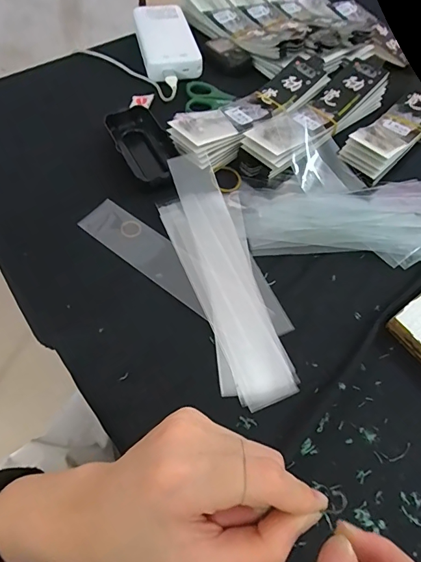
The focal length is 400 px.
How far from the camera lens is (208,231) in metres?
0.383

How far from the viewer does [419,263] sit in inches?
14.70

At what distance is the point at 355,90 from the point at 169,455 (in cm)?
46.5

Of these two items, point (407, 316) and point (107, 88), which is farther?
point (107, 88)

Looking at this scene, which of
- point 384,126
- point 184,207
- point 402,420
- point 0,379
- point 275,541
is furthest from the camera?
point 0,379

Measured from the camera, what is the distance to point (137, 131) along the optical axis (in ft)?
1.468

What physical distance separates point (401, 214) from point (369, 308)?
4.37 inches

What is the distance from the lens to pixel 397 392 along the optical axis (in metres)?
0.313

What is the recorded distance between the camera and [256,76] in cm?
53.0

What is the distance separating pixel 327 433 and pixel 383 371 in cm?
7.0

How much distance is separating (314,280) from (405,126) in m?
0.235

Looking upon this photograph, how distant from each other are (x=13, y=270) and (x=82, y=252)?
0.071 metres

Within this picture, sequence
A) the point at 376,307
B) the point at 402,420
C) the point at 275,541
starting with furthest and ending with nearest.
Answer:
1. the point at 376,307
2. the point at 402,420
3. the point at 275,541

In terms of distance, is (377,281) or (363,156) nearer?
(377,281)

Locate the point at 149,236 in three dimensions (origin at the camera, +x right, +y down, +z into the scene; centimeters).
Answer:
(-5.8, -4.2, 38.1)

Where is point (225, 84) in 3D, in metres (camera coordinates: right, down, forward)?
(0.020, -0.259, 0.534)

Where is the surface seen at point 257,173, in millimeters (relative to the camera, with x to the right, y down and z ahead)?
(50, -112, 424)

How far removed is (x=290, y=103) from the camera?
46.4 cm

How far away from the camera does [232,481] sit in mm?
152

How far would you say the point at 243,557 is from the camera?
0.529ft

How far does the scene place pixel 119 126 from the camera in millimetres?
439

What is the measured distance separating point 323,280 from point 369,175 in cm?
14.0
